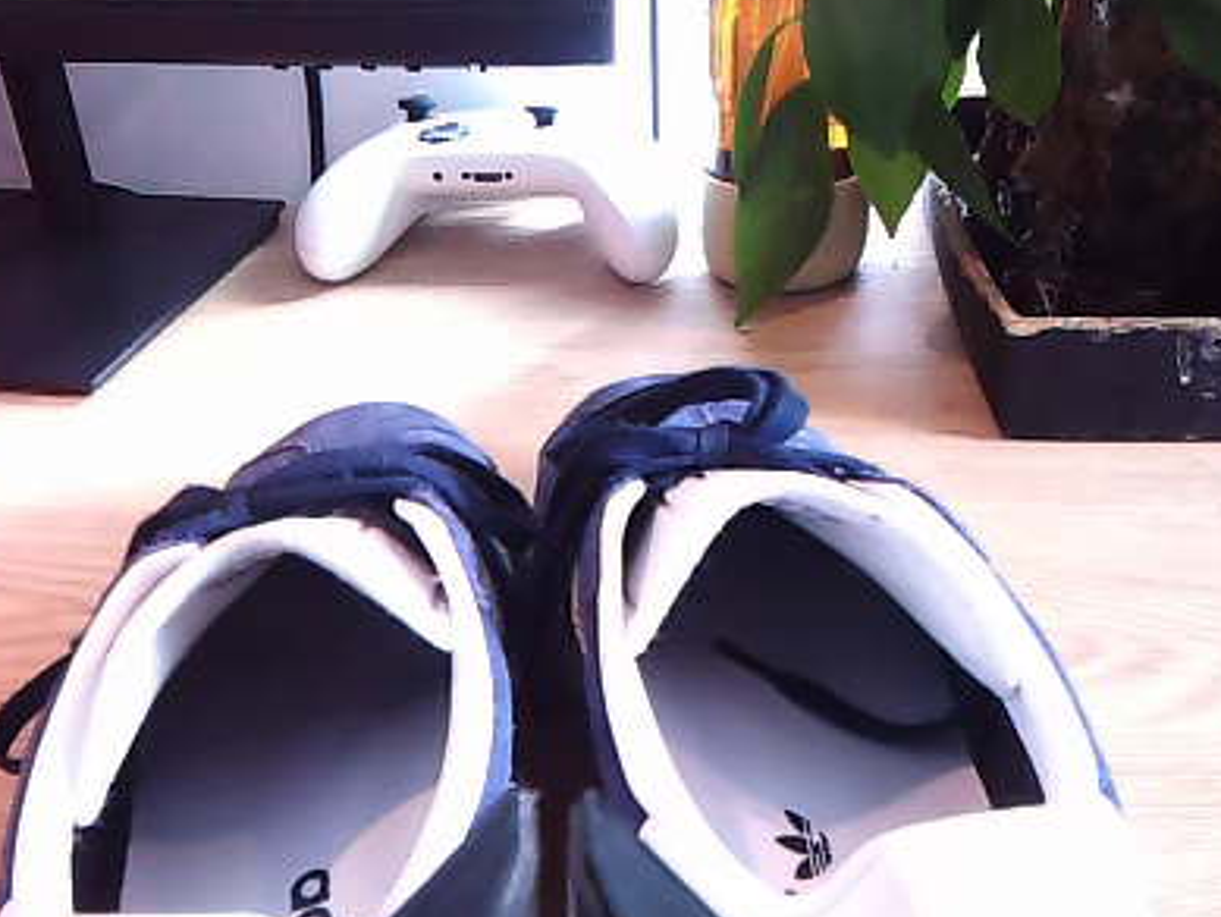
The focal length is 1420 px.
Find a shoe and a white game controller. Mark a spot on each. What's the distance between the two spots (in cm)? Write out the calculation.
Shoe: pixel (839, 730), depth ≈ 26.0 cm
White game controller: pixel (497, 152), depth ≈ 56.9 cm
Gap in the image plane ≈ 19.9 cm
Depth gap = 56.9 − 26.0 = 30.9 cm
Total distance = √(gap in the image plane² + depth gap²) = √(19.9² + 30.9²) = 36.8 cm
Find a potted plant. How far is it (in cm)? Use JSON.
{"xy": [1159, 274], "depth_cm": 48.8}
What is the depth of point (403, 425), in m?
0.322
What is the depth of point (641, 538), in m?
0.262
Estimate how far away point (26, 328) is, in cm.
55.2
